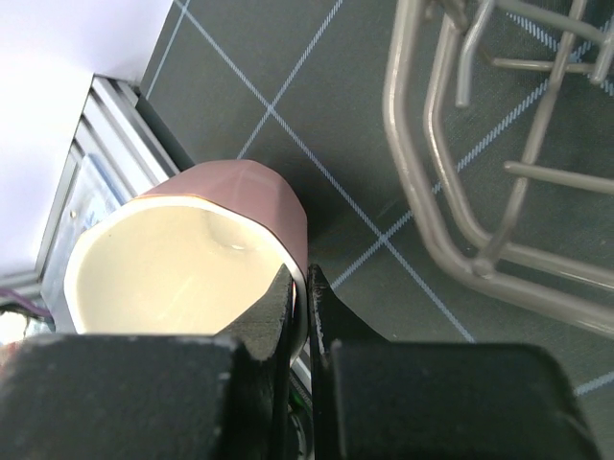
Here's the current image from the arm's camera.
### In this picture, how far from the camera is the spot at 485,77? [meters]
0.157 meters

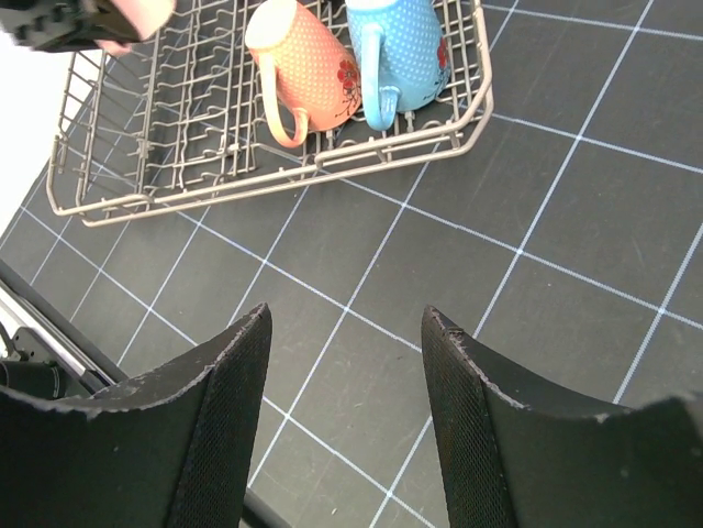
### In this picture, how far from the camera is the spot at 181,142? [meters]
0.513 meters

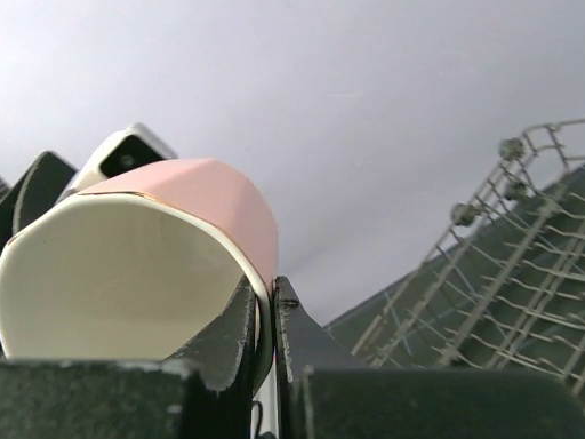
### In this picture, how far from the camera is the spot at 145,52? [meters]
0.611 meters

